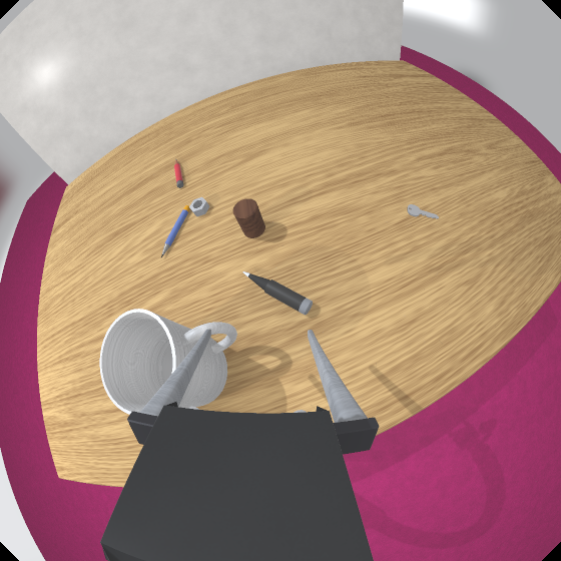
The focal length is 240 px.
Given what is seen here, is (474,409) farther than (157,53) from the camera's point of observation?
Yes

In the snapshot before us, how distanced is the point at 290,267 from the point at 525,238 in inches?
15.66

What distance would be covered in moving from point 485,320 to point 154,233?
0.49 metres

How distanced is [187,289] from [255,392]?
0.515 ft

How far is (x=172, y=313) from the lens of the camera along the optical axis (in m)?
0.29

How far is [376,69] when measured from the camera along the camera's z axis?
50.1 centimetres

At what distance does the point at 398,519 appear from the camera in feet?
2.11

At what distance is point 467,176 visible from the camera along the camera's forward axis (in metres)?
0.30

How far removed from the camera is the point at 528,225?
245 millimetres

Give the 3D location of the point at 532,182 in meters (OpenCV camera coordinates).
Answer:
(0.543, -0.211, 0.273)

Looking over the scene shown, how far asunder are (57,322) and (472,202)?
2.557 feet

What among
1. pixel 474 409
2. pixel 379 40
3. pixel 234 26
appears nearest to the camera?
pixel 234 26

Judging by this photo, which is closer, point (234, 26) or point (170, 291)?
point (170, 291)

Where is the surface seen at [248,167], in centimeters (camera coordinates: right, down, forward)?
(-5.3, -18.9, 36.7)

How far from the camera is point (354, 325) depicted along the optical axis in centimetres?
24.7

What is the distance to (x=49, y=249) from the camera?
0.42 metres

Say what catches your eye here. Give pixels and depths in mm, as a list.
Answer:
- marker [283,294]: 256 mm
- mug [149,359]: 235 mm
- nut [201,209]: 331 mm
- pen [175,229]: 329 mm
- cylinder [249,217]: 269 mm
- key [418,211]: 283 mm

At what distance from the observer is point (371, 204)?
11.87 inches
